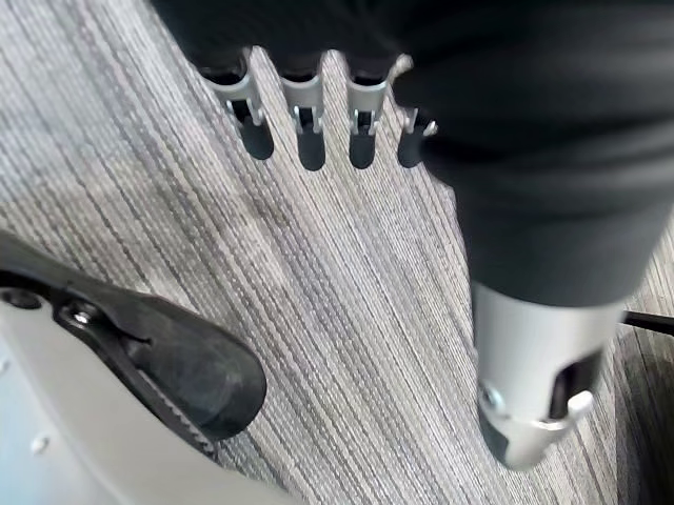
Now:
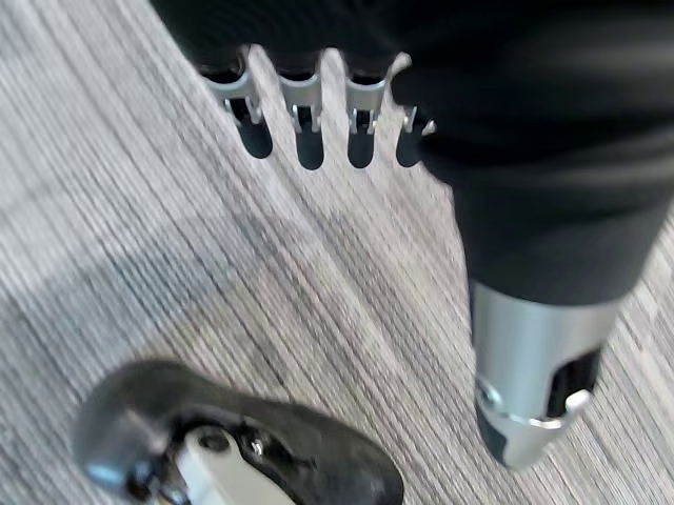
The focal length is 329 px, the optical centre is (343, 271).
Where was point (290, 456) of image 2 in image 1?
[118, 329]
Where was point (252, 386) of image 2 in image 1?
[106, 277]
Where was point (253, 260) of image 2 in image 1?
[118, 141]
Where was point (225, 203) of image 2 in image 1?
[87, 70]
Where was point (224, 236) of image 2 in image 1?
[83, 107]
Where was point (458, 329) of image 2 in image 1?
[356, 254]
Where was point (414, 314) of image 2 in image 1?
[310, 231]
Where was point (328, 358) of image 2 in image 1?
[203, 259]
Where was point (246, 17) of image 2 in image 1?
on the gripper
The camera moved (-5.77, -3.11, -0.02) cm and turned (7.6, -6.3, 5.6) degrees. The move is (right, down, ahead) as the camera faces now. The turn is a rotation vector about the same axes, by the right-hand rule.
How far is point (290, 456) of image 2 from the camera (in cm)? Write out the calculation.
Same point in image 1: (118, 329)
Lens distortion: small
Corrected for the turn = (118, 329) rotated by (-7.6, 6.3, -5.6) degrees = (169, 390)
Parallax in x = 169 - 290 = -121 px
Pixels from centre = 169 - 343 = -174 px
Depth = (focal length * move right - pixels from centre * move ahead) / parallax = (329 * (-5.77) - (-174) * (-0.02)) / (-121) = (-1898.33 - 3.48) / (-121) = -1901.81 / (-121) = 15.7 cm
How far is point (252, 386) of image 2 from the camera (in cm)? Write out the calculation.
Same point in image 1: (106, 277)
Lens distortion: small
Corrected for the turn = (106, 277) rotated by (-7.6, 6.3, -5.6) degrees = (158, 339)
Parallax in x = 158 - 252 = -94 px
Pixels from centre = 158 - 343 = -185 px
Depth = (focal length * move right - pixels from centre * move ahead) / parallax = (329 * (-5.77) - (-185) * (-0.02)) / (-94) = (-1898.33 - 3.7) / (-94) = -1902.03 / (-94) = 20.2 cm
